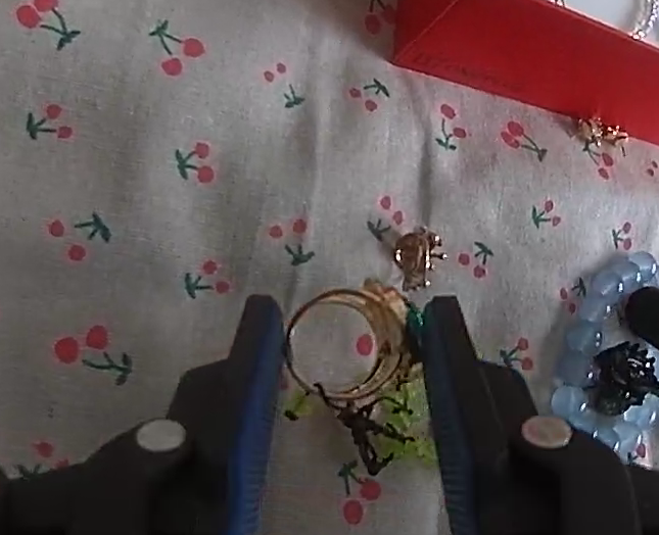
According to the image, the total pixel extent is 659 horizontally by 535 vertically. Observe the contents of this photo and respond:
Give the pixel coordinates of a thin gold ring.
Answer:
(342, 354)

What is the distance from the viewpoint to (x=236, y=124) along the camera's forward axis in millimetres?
163

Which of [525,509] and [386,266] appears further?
[386,266]

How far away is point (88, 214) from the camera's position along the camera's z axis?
0.475 ft

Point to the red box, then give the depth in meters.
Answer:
[591,74], 0.179 meters

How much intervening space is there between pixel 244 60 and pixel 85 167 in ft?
0.18

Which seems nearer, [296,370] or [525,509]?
[525,509]

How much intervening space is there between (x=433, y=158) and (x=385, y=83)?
2.8 centimetres

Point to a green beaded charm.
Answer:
[413,433]

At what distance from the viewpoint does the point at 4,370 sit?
0.442ft

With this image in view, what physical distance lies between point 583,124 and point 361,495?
0.490ft

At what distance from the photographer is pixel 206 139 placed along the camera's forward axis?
0.16 meters

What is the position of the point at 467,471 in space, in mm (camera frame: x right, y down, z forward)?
(18, 28, 81)

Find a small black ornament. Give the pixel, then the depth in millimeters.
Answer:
(626, 373), 193 millimeters

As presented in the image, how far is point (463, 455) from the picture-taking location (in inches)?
3.30

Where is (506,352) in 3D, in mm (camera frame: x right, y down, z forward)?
(53, 27, 187)

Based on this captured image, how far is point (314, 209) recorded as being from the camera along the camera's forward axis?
169 millimetres

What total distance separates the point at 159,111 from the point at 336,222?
0.06 meters

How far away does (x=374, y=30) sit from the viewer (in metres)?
0.19

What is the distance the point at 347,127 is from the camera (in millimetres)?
178

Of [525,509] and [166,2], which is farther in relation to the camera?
[166,2]
